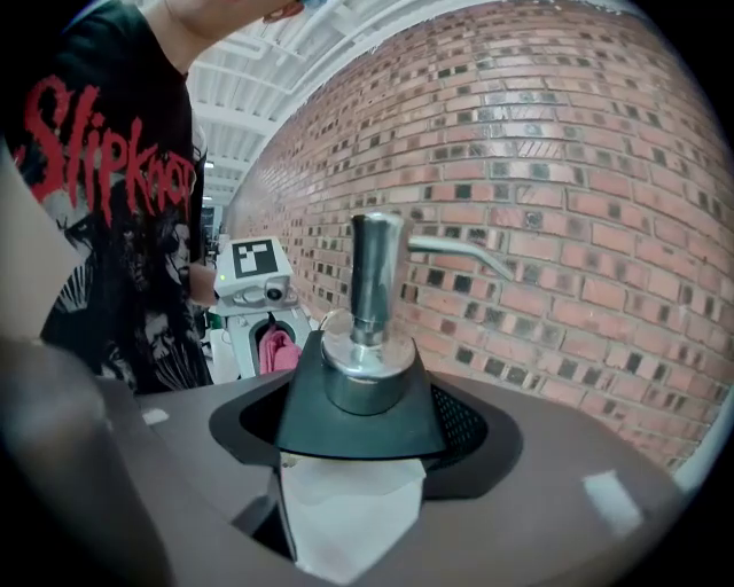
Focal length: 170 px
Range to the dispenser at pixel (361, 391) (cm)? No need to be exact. Somewhere near 6 centimeters.
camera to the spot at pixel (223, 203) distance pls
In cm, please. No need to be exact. 365 centimeters or so.
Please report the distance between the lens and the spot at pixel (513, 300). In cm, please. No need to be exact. Maybe 33 centimeters.
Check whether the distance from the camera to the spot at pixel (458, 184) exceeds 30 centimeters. Yes.
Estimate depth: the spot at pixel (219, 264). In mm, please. The camera is 172 millimeters from the spot at pixel (219, 264).
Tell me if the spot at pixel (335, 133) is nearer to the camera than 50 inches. Yes.
